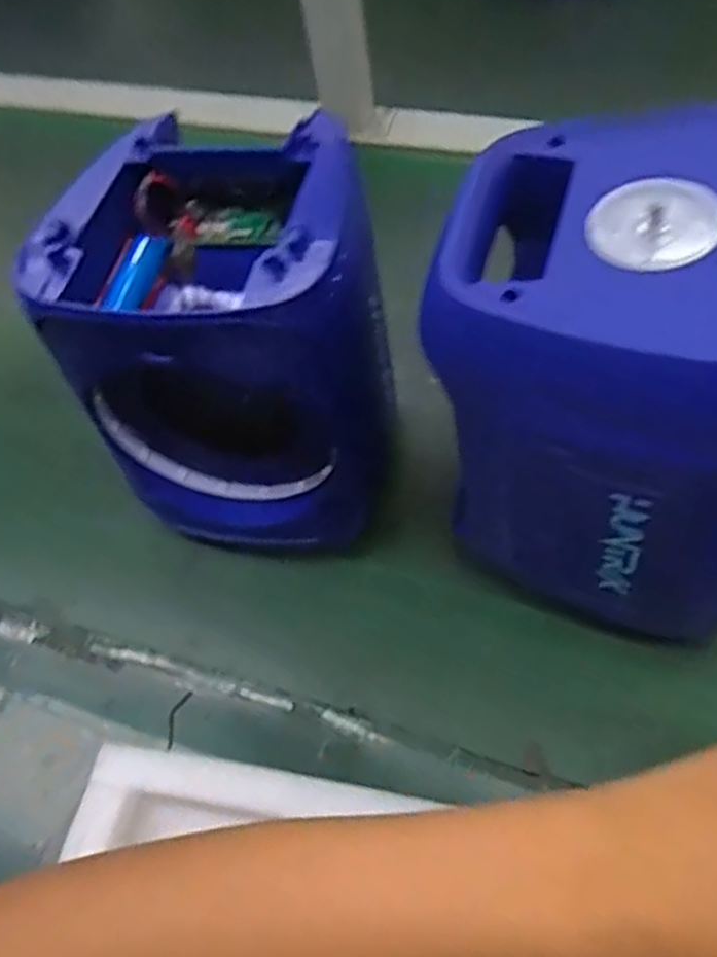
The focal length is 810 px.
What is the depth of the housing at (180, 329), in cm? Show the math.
Edge pixels: (318, 109), (318, 550)
Physical size ≈ 26.2 cm
Size in the image = 550 − 109 = 441 px
Depth = focal length × physical size ÷ size in the image = 810 × 26.2 ÷ 441 = 48.1 cm
